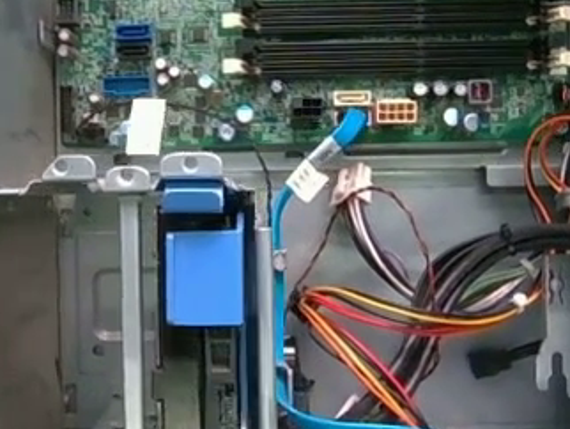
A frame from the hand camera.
Find the distance between the surface at (158, 119) and the camera. (Unit: centimeters) Format: JSON
Answer: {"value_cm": 27.5}
The surface at (291, 279) is how far from the surface at (222, 112)? (Unit: centimeters) Format: JSON
Answer: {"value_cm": 8.7}
how much behind the surface at (195, 194) is the surface at (291, 279)
(Unit: centimeters) Format: JSON
Answer: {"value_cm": 15.4}
What margin of depth does the surface at (222, 112) have over the surface at (25, 321)? (Unit: centimeters) Format: JSON
Answer: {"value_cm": 4.3}
